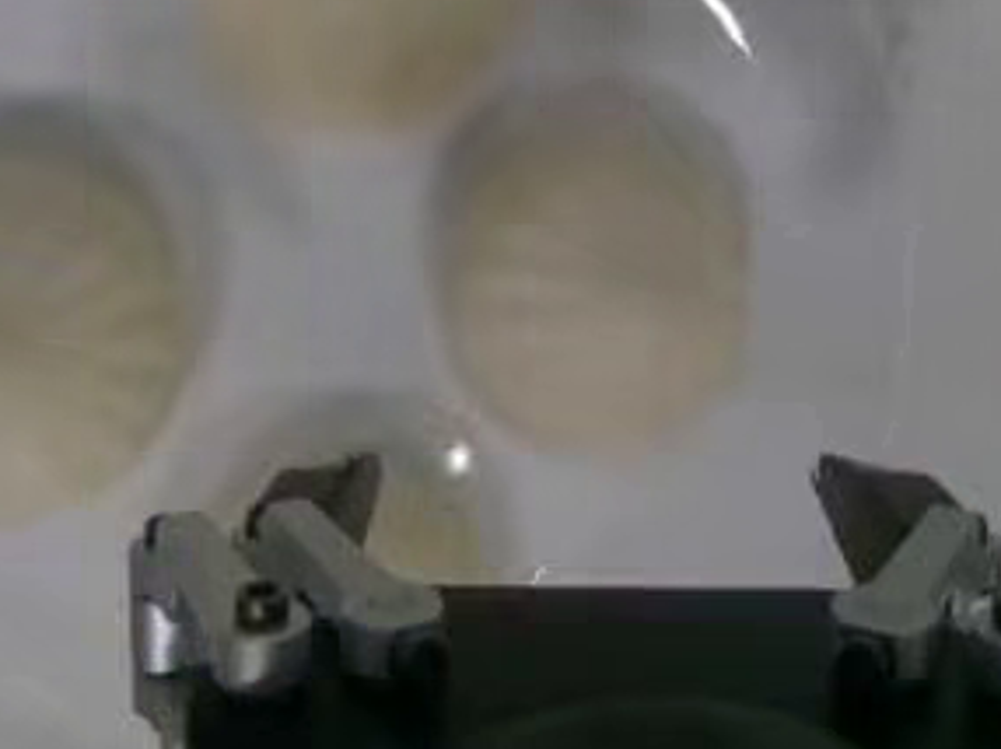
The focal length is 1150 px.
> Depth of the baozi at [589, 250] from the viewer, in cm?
29.7 cm.
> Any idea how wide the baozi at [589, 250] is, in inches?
3.4 in.
